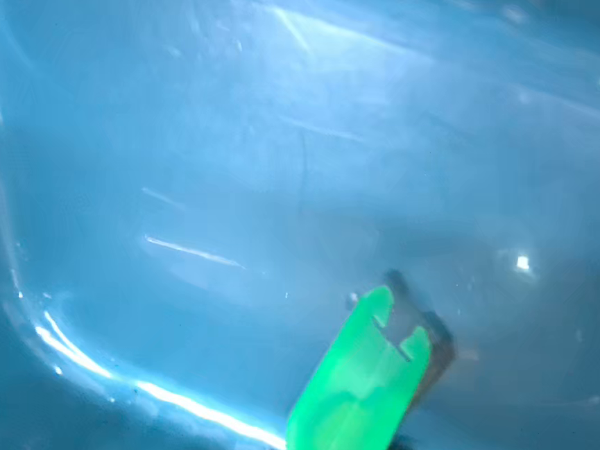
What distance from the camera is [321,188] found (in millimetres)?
118

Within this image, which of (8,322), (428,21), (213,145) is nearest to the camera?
(428,21)

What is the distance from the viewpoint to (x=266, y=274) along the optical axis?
0.130 meters

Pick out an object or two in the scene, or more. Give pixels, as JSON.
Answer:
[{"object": "green-tagged key", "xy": [347, 408]}]

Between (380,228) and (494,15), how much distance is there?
0.047 meters

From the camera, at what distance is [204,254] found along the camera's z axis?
0.440ft

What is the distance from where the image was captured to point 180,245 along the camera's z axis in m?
0.135

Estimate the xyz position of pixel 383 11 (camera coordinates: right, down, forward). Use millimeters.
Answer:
(17, -40, 100)

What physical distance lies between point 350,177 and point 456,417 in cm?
8.1

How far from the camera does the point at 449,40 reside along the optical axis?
9.9 centimetres

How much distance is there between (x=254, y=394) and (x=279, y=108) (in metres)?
0.091

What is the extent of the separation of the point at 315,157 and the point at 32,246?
9.7 centimetres

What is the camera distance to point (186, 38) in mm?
113

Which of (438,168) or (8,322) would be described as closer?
(438,168)

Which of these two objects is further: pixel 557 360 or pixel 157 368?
pixel 157 368

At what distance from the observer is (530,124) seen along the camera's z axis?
0.332ft

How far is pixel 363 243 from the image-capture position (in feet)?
0.380

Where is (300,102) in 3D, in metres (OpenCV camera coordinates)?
(0.000, -0.026, 0.111)
